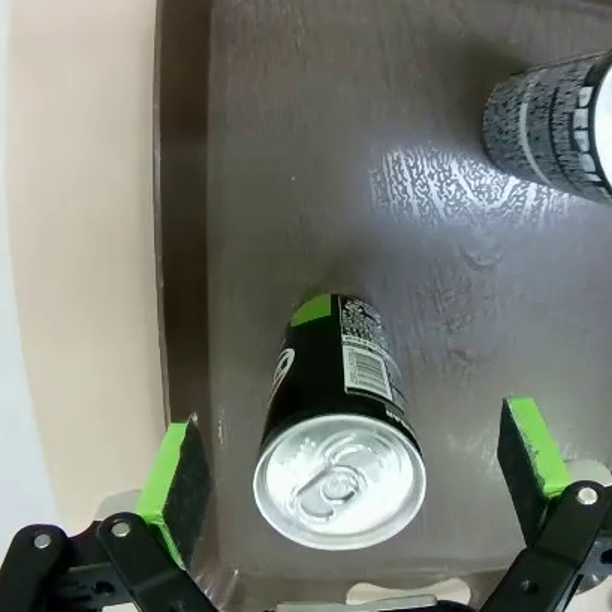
Next, the distance between the brown tray at pixel (x=326, y=77) and the can at pixel (x=340, y=470).
[A] 8.1 centimetres
[B] 16.7 centimetres
[B]
is the can at pixel (x=340, y=470) thinner than 9 centimetres across
[A] Yes
[B] No
[A]
Which object lies further away from the lens, the can at pixel (x=340, y=470) or the brown tray?
[A] the can
[B] the brown tray
[B]
